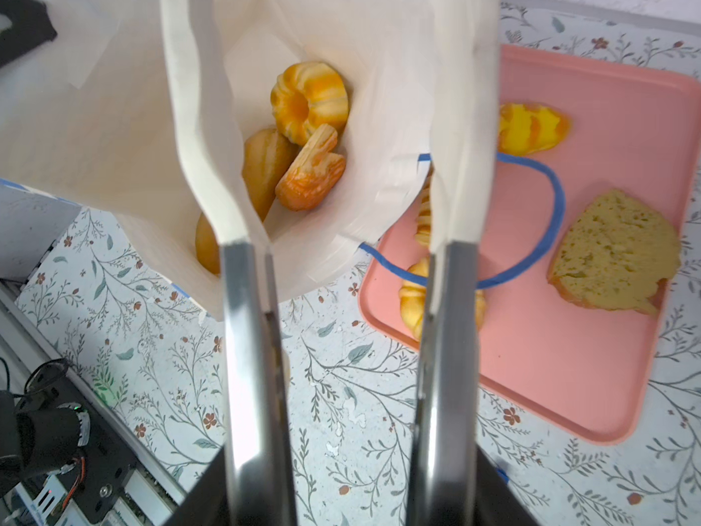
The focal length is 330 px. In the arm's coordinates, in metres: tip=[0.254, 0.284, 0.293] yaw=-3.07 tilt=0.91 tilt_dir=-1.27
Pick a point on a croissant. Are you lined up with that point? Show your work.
Croissant: at (530, 127)
Spot straight below the gripper: (422, 393)
Error right in the image ≈ 0.142 m
Error up in the image ≈ 0.248 m
Image right, in the arm's axes = (cos(yaw), sin(yaw)) = (cos(-3.07), sin(-3.07)) = (-0.997, -0.072)
Image up, in the arm's axes = (-sin(yaw), cos(yaw)) = (0.072, -0.997)
Move = error right · image right + error up · image up = 0.142 · (-0.997, -0.072) + 0.248 · (0.072, -0.997) = (-0.124, -0.257) m
Target = tip + move = (0.254, 0.284) + (-0.124, -0.257) = (0.130, 0.027) m
Distance to move = √((-0.124)² + (-0.257)²) = 0.285 m
Lined up (within 0.02 m)? 0.285 ≥ 0.02, so no
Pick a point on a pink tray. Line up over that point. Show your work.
Pink tray: at (601, 377)
Spot straight below the gripper: (422, 393)
Error right in the image ≈ 0.162 m
Error up in the image ≈ 0.013 m
Image right, in the arm's axes = (cos(yaw), sin(yaw)) = (cos(-3.07), sin(-3.07)) = (-0.997, -0.072)
Image up, in the arm's axes = (-sin(yaw), cos(yaw)) = (0.072, -0.997)
Move = error right · image right + error up · image up = 0.162 · (-0.997, -0.072) + 0.013 · (0.072, -0.997) = (-0.161, -0.025) m
Target = tip + move = (0.254, 0.284) + (-0.161, -0.025) = (0.093, 0.259) m
Distance to move = √((-0.161)² + (-0.025)²) = 0.163 m
Lined up already (within 0.02 m)? 0.163 ≥ 0.02, so no
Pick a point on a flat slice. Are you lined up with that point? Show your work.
Flat slice: at (615, 254)
Spot straight below the gripper: (422, 393)
Error right in the image ≈ 0.193 m
Error up in the image ≈ 0.114 m
Image right, in the arm's axes = (cos(yaw), sin(yaw)) = (cos(-3.07), sin(-3.07)) = (-0.997, -0.072)
Image up, in the arm's axes = (-sin(yaw), cos(yaw)) = (0.072, -0.997)
Move = error right · image right + error up · image up = 0.193 · (-0.997, -0.072) + 0.114 · (0.072, -0.997) = (-0.184, -0.128) m
Target = tip + move = (0.254, 0.284) + (-0.184, -0.128) = (0.070, 0.156) m
Distance to move = √((-0.184)² + (-0.128)²) = 0.224 m
Lined up (within 0.02 m)? 0.224 ≥ 0.02, so no
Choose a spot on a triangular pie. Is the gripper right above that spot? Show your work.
Triangular pie: at (310, 171)
Spot straight below the gripper: (422, 393)
Error right in the image ≈ -0.081 m
Error up in the image ≈ 0.186 m
Image right, in the arm's axes = (cos(yaw), sin(yaw)) = (cos(-3.07), sin(-3.07)) = (-0.997, -0.072)
Image up, in the arm's axes = (-sin(yaw), cos(yaw)) = (0.072, -0.997)
Move = error right · image right + error up · image up = -0.081 · (-0.997, -0.072) + 0.186 · (0.072, -0.997) = (0.094, -0.180) m
Target = tip + move = (0.254, 0.284) + (0.094, -0.180) = (0.348, 0.104) m
Distance to move = √(0.094² + (-0.180)²) = 0.203 m
Lined up (within 0.02 m)? 0.203 ≥ 0.02, so no
